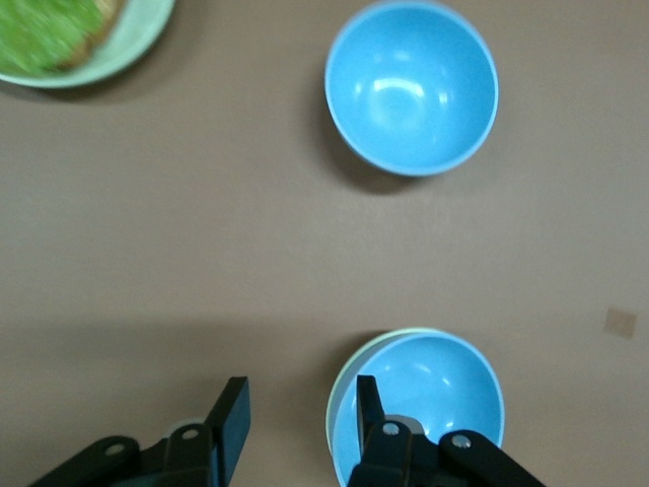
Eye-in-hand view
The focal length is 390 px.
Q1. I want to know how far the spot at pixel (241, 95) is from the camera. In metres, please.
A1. About 0.34 metres

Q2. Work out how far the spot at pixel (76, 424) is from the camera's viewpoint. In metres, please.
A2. About 0.32 metres

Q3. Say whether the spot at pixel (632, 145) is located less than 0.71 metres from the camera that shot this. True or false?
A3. True

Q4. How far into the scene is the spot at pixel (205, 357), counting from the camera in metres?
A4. About 0.33 metres

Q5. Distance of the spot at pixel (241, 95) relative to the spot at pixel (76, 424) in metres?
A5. About 0.30 metres

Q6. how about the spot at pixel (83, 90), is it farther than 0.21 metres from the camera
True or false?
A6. True

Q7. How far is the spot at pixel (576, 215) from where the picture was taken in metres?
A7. About 0.36 metres

